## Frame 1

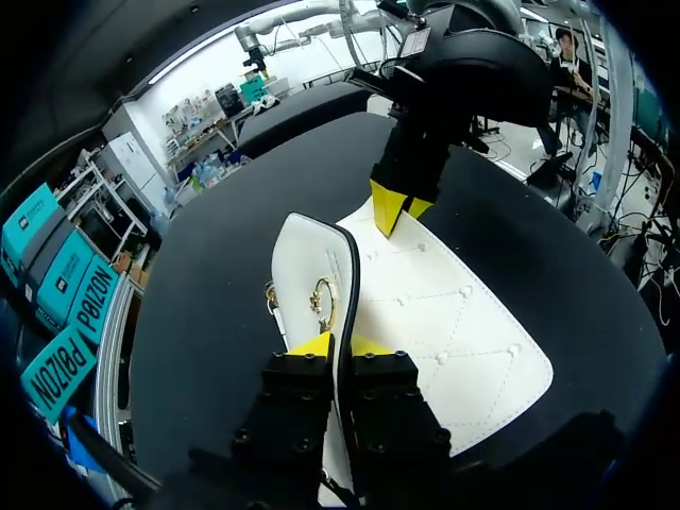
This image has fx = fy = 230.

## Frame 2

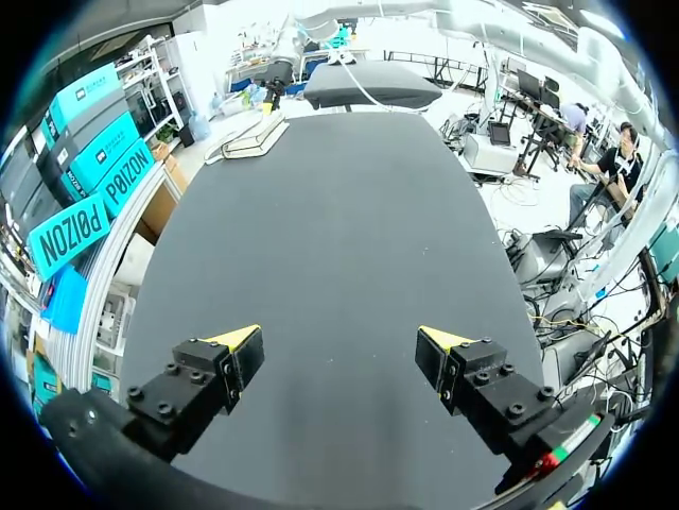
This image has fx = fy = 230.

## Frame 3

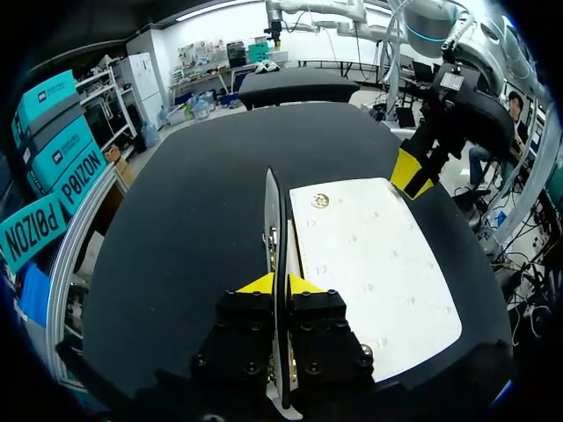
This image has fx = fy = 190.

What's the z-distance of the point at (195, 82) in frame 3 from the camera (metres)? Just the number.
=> 3.13
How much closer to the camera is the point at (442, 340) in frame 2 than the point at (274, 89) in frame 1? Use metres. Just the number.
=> 3.10
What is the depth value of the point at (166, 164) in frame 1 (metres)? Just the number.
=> 3.17
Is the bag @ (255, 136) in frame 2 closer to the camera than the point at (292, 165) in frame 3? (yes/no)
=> no
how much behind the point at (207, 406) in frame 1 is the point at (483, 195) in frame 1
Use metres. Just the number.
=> 0.06
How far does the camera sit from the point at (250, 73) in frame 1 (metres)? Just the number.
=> 2.98
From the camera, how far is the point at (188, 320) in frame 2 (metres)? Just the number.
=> 0.28
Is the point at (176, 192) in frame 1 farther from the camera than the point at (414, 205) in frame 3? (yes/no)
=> yes
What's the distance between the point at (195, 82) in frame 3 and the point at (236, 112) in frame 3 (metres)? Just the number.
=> 1.59
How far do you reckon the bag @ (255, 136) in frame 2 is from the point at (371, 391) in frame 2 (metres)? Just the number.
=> 0.58
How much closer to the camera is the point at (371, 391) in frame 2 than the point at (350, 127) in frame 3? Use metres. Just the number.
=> 0.20
